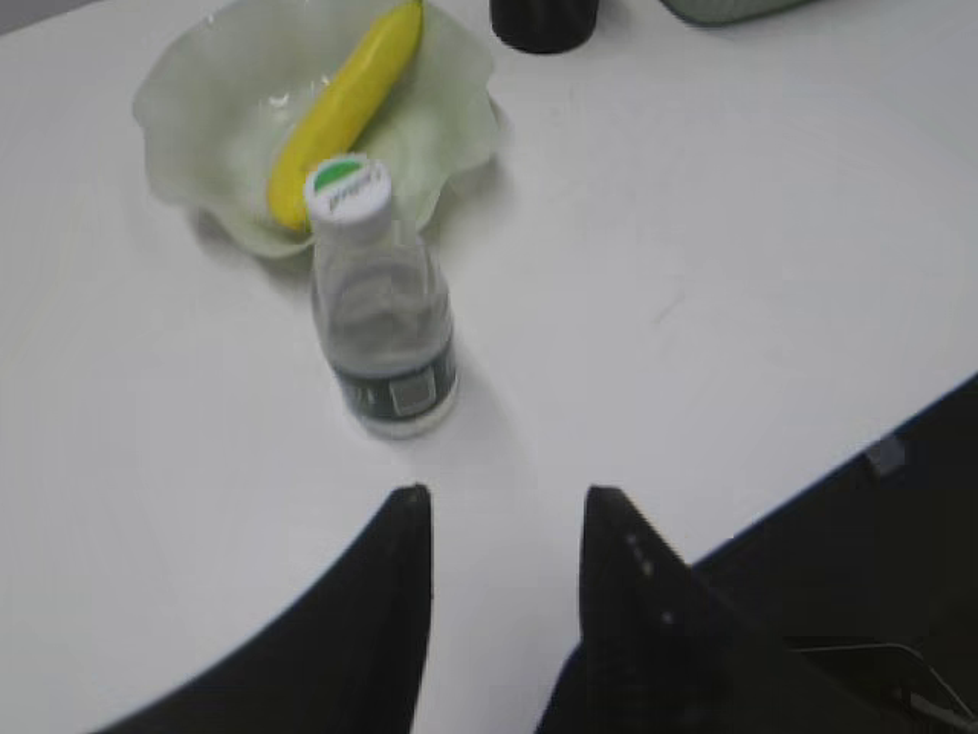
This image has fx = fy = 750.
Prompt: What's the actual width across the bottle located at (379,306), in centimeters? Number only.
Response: 5

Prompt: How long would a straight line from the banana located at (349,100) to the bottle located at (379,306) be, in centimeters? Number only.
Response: 21

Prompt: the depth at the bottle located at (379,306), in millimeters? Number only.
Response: 289

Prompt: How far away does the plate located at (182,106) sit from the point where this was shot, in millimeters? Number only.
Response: 449

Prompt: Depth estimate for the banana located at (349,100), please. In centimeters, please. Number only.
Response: 45

